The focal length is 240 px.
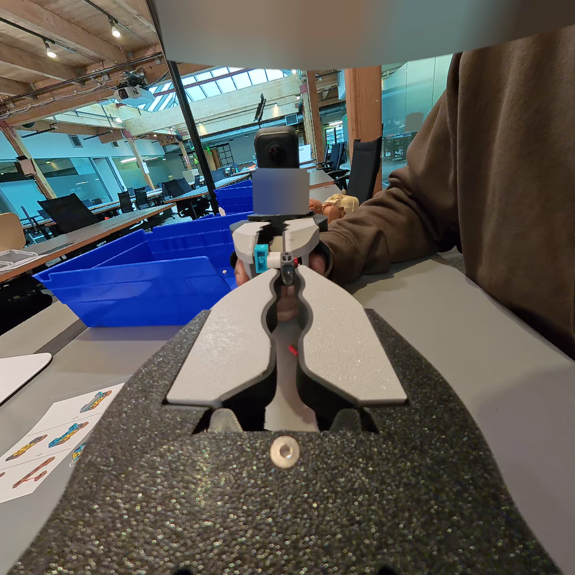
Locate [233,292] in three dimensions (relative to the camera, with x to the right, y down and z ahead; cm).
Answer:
(-2.4, 0.2, 10.5)

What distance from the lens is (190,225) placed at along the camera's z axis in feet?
1.548

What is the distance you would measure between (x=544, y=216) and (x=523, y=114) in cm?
7.5

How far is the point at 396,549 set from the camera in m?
0.038

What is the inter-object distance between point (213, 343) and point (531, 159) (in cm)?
25.0

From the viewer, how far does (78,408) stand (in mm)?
239

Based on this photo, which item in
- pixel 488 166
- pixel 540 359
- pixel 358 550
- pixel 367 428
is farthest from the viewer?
pixel 488 166

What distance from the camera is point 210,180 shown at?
1464 mm

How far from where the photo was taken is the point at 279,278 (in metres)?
0.130

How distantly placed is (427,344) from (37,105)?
7843 millimetres

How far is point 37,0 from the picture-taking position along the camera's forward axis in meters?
3.170

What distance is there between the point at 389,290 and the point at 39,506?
35.4 cm

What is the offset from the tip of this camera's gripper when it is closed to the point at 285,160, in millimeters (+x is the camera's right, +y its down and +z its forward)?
(-1, -121, 104)

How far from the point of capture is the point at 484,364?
199 mm

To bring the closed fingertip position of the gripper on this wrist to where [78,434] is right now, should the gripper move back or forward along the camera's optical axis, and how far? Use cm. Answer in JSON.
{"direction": "forward", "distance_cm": 5.7}

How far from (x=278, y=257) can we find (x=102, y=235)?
7.500 ft

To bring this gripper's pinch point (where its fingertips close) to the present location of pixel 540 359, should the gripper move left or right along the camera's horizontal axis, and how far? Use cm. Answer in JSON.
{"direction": "right", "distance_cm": 20.3}

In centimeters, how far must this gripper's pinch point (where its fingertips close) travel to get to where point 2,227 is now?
210.8

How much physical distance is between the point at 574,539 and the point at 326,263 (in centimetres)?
20.7

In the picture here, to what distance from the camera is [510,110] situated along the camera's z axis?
18.2 cm

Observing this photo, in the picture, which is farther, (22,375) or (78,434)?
(22,375)

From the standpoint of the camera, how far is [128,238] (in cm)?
47.4

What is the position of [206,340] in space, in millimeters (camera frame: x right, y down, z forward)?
(-27, 18, 81)

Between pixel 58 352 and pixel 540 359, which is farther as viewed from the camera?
pixel 58 352

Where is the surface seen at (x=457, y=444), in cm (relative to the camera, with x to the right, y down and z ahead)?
(3.9, 3.6, 5.5)

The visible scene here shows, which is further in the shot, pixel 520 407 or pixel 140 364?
pixel 140 364

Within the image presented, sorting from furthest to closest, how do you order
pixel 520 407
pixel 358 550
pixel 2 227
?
1. pixel 2 227
2. pixel 520 407
3. pixel 358 550
